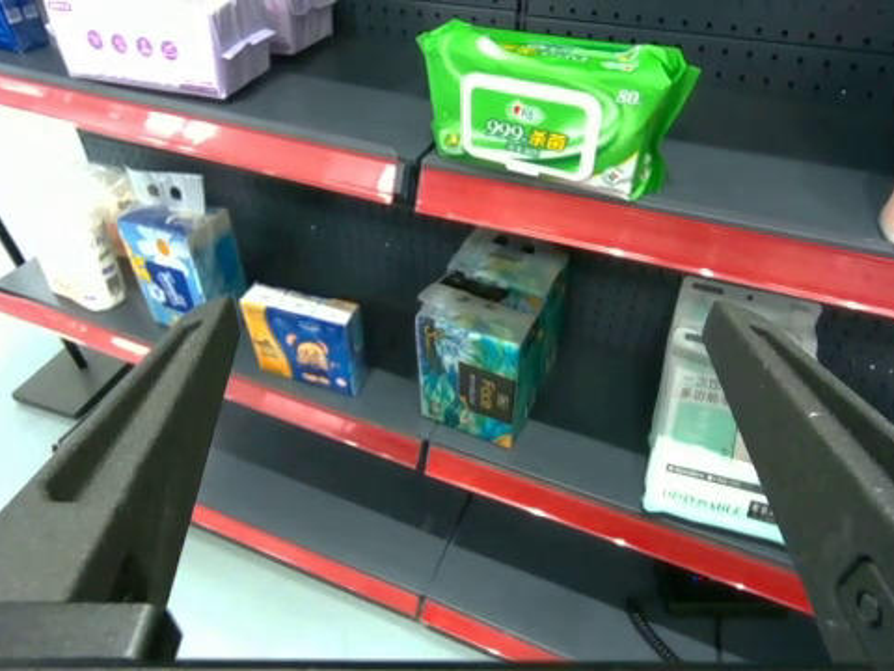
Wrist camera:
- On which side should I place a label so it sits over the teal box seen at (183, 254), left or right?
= left
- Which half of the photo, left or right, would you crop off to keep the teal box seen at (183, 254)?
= right
